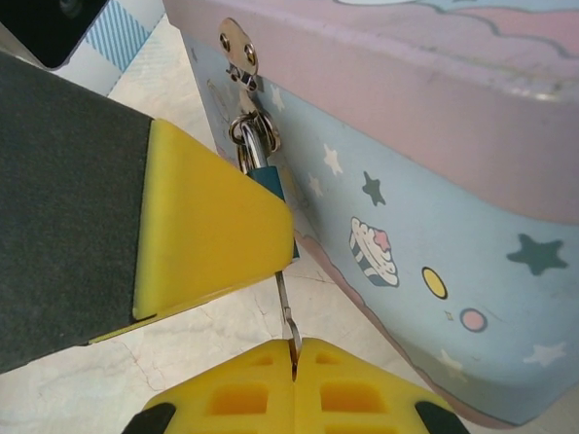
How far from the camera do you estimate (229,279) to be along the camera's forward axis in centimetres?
7.5

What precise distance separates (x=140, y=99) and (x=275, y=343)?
19.10 inches

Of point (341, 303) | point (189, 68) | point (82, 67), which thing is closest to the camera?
point (341, 303)

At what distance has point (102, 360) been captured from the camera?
27.9 cm

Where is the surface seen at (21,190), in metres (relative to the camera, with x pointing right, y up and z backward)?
(-0.043, 0.004, -0.061)

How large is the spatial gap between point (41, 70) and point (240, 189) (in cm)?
4.1

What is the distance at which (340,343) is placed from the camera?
17.6cm

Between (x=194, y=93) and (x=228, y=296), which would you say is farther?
(x=194, y=93)

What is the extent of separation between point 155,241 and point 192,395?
2.8cm

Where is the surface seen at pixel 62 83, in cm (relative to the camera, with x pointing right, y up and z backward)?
(-3.9, 2.3, -6.5)

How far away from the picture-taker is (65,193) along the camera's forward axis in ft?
0.205

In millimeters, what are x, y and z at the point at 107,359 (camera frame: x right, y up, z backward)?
(-133, -104, -276)

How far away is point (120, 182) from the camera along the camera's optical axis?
0.214ft

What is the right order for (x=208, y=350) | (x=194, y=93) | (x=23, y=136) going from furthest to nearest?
(x=194, y=93) > (x=208, y=350) > (x=23, y=136)

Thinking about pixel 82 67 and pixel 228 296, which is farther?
pixel 82 67

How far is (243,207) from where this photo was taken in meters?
0.079

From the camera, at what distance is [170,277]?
0.066 metres

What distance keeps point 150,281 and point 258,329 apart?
0.498ft

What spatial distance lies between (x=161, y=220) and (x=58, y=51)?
0.094 metres

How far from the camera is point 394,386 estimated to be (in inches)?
2.69

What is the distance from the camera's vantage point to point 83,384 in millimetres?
279

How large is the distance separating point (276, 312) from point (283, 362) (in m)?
0.129

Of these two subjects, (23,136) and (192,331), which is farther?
(192,331)
